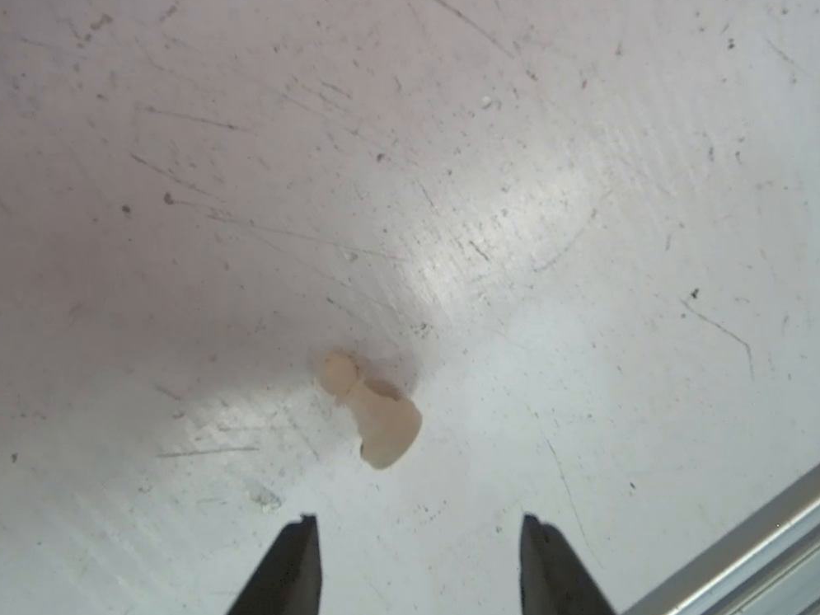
Lateral offset, tool tip to the cream pawn seen at x=375, y=413? Measure in inches.
Left by 0.4 inches.
Robot self-check: advance 0.84 inches in gripper direction; still short of the cream pawn seen at x=375, y=413? (yes/no)
Yes.
